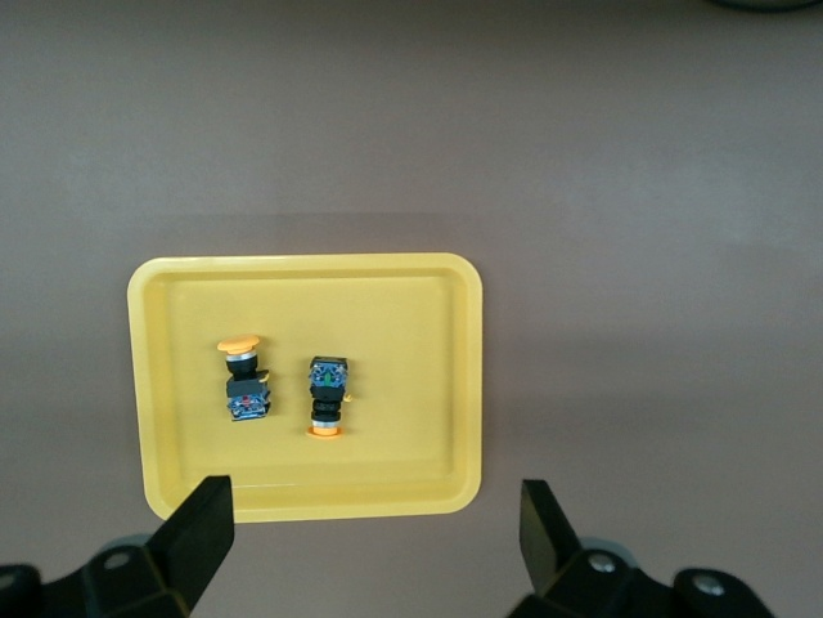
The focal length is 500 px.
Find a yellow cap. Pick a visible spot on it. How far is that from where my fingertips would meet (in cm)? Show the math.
Where the fingertips would meet: at (382, 492), depth ≈ 16.4 cm
Yellow cap: at (241, 344), depth ≈ 46.6 cm
Forward = object depth − fingertip depth = 46.6 − 16.4 = 30.2 cm
Right of the fingertips ≈ -15.2 cm
Down from the fingertips ≈ -2.9 cm
Total distance = √(forward² + right² + down²) = √(30.2² + (-15.2)² + (-2.9)²) = 33.9 cm
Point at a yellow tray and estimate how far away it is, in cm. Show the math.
Pixel: (401, 314)
Opposite edges: (137, 390), (480, 384)
Size in the image = √((480 − 137)² + (390 − 384)²) = 343 px
Real size ≈ 33.0 cm
Depth = focal length × real size ÷ size in the image = 500 × 33.0 ÷ 343 = 48.1 cm
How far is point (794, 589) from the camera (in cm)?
57.3
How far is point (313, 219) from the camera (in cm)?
48.9
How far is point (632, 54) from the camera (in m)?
0.489
